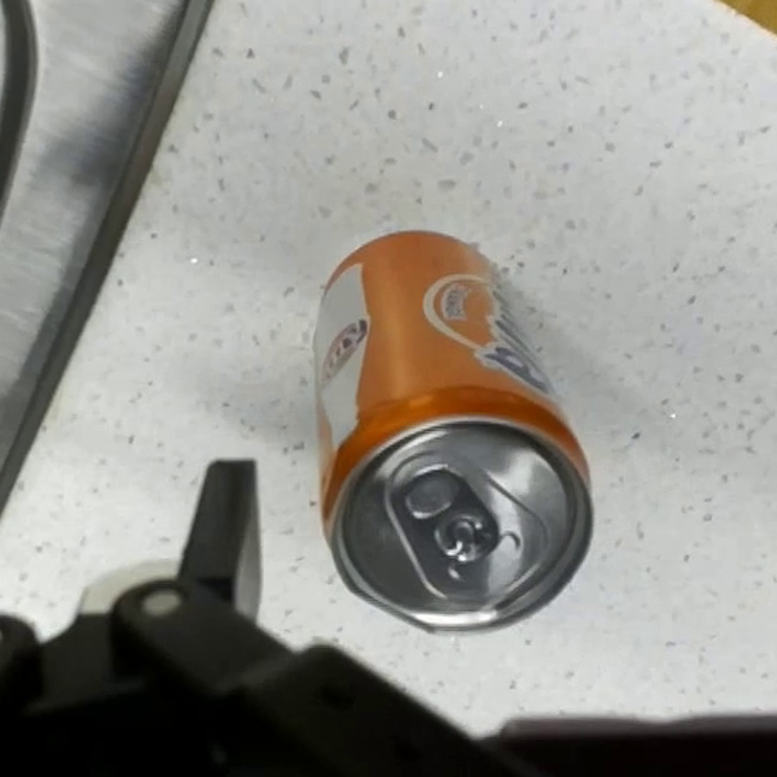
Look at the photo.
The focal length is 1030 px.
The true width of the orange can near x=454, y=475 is 5.0 cm.
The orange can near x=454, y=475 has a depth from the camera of 20.4 cm.
